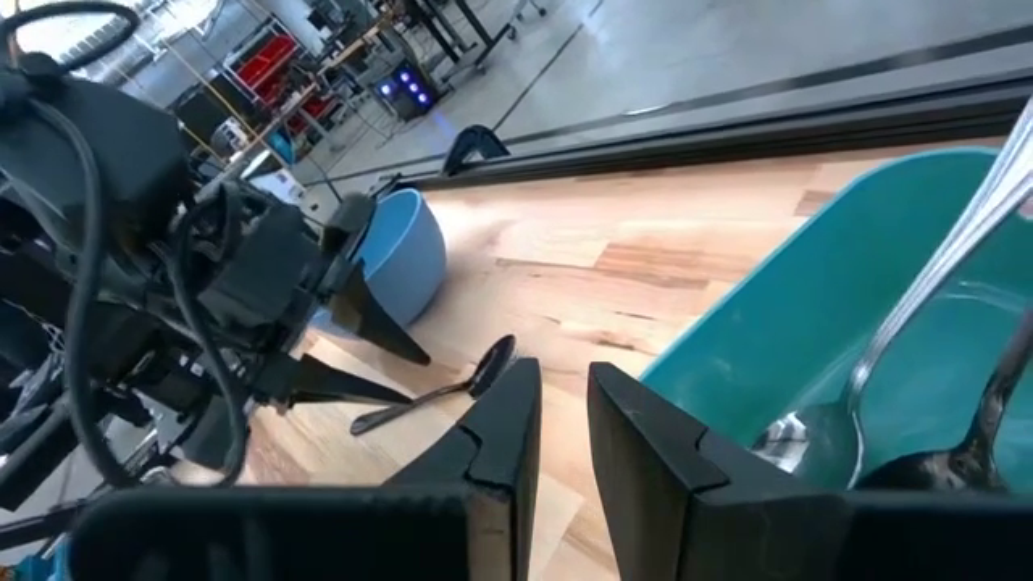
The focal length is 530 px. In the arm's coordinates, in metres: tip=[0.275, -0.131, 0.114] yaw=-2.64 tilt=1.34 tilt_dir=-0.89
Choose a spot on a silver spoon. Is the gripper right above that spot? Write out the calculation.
Silver spoon: pixel (812, 443)
Where the gripper would land: below the image
Gap right in the image ~ 0.033 m
Gap up in the image ~ 0.031 m
Image right, in the arm's axes = (cos(yaw), sin(yaw)) = (cos(-2.64), sin(-2.64)) = (-0.877, -0.481)
Image up, in the arm's axes = (-sin(yaw), cos(yaw)) = (0.481, -0.877)
Move = gap right * image right + gap up * image up = 0.033 * (-0.877, -0.481) + 0.031 * (0.481, -0.877) = (-0.014, -0.043) m
Target = tip + move = (0.275, -0.131) + (-0.014, -0.043) = (0.261, -0.174) m
Length of the move = sqrt((-0.014)**2 + (-0.043)**2) = 0.045 m
Lined up (within 0.02 m)? 0.045 >= 0.02, so no
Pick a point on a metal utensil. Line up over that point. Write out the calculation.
Metal utensil: pixel (496, 357)
Where the gripper would land: below the image
Gap right in the image ~ -0.117 m
Gap up in the image ~ 0.176 m
Image right, in the arm's axes = (cos(yaw), sin(yaw)) = (cos(-2.64), sin(-2.64)) = (-0.877, -0.481)
Image up, in the arm's axes = (-sin(yaw), cos(yaw)) = (0.481, -0.877)
Move = gap right * image right + gap up * image up = -0.117 * (-0.877, -0.481) + 0.176 * (0.481, -0.877) = (0.187, -0.098) m
Target = tip + move = (0.275, -0.131) + (0.187, -0.098) = (0.462, -0.229) m
Length of the move = sqrt(0.187**2 + (-0.098)**2) = 0.211 m
Lined up already (within 0.02 m)? 0.211 >= 0.02, so no
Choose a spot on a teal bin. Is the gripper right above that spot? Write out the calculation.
Teal bin: pixel (762, 360)
Where the gripper would land: below the image
Gap right in the image ~ 0.031 m
Gap up in the image ~ 0.064 m
Image right, in the arm's axes = (cos(yaw), sin(yaw)) = (cos(-2.64), sin(-2.64)) = (-0.877, -0.481)
Image up, in the arm's axes = (-sin(yaw), cos(yaw)) = (0.481, -0.877)
Move = gap right * image right + gap up * image up = 0.031 * (-0.877, -0.481) + 0.064 * (0.481, -0.877) = (0.004, -0.071) m
Target = tip + move = (0.275, -0.131) + (0.004, -0.071) = (0.279, -0.202) m
Length of the move = sqrt(0.004**2 + (-0.071)**2) = 0.071 m
Lined up (within 0.02 m)? 0.071 >= 0.02, so no
